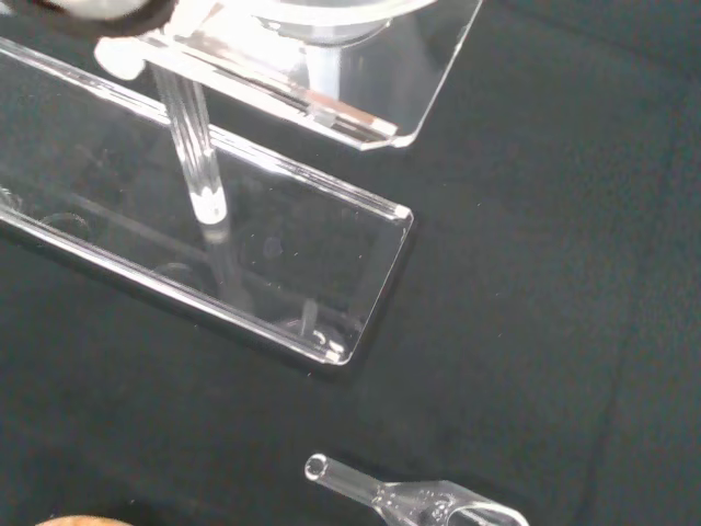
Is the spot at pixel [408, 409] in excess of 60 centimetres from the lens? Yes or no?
No.
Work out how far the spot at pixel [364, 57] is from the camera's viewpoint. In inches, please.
6.9
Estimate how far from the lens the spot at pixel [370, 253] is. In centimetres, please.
35.9
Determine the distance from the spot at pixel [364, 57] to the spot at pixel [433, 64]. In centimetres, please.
1.8
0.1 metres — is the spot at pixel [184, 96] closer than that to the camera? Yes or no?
No.
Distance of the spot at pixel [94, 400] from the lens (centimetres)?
31.6
